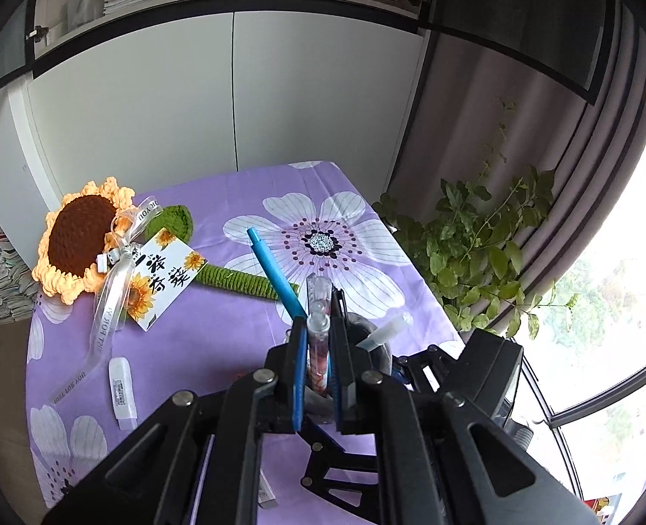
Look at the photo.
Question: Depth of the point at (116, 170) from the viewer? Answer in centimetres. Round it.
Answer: 48 cm

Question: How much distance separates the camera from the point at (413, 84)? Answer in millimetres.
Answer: 635 mm

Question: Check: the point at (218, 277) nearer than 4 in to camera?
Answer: no

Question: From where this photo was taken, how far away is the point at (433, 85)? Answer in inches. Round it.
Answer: 25 in

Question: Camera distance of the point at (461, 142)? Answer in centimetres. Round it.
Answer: 63 cm

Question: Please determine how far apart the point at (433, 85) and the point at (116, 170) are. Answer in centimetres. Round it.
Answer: 93 cm

